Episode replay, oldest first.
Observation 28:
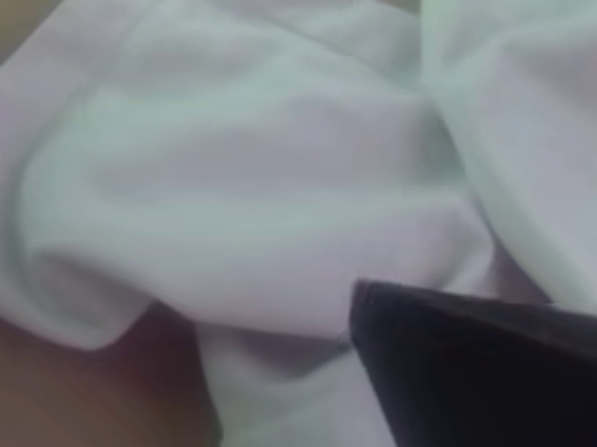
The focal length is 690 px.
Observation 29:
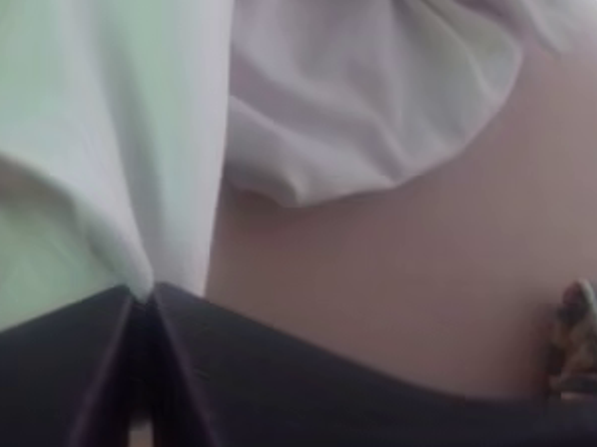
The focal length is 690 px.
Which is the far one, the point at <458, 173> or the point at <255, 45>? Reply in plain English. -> The point at <458, 173> is more distant.
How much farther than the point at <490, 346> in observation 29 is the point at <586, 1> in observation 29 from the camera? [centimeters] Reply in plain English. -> Something like 12.5 centimeters.
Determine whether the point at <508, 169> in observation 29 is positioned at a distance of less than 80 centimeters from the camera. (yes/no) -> Yes
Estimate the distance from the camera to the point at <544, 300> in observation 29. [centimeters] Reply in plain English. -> Its depth is about 42.8 centimeters.
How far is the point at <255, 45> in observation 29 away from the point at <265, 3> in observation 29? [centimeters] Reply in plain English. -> roughly 2.6 centimeters
